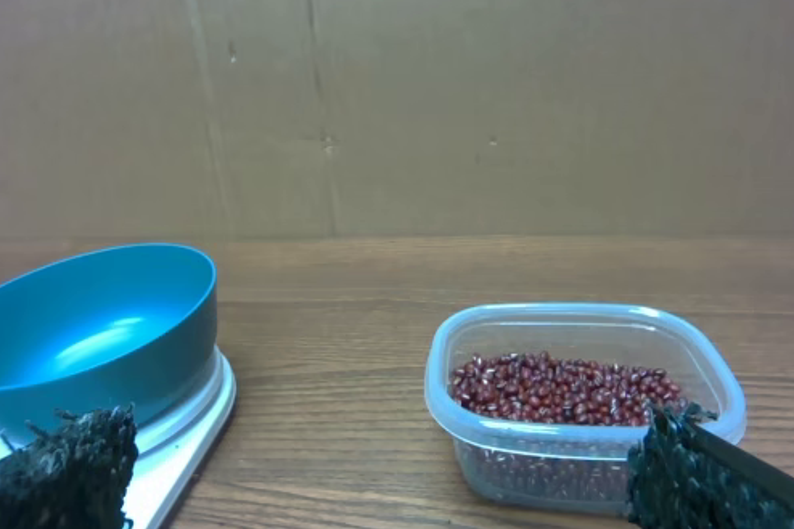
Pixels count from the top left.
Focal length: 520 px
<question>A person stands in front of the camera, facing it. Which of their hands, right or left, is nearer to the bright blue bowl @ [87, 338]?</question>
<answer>Right</answer>
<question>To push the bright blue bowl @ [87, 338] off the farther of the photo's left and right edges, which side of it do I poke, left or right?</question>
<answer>Left</answer>
